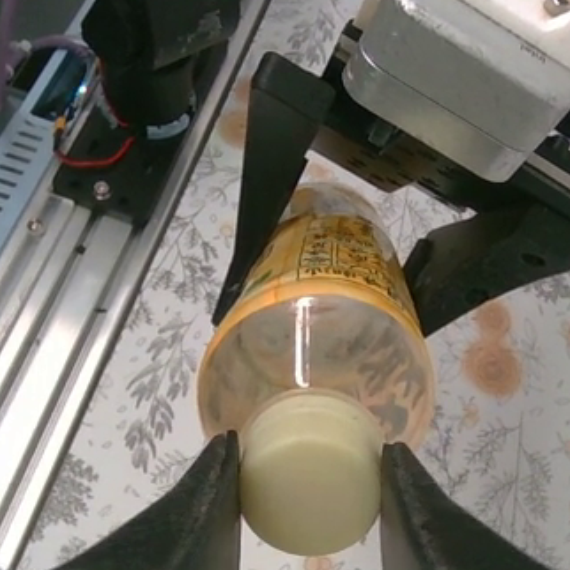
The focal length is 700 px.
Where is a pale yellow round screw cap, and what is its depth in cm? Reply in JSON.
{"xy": [308, 468], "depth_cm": 13.6}
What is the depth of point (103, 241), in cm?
48.2
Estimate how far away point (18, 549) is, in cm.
39.1
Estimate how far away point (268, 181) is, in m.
0.218
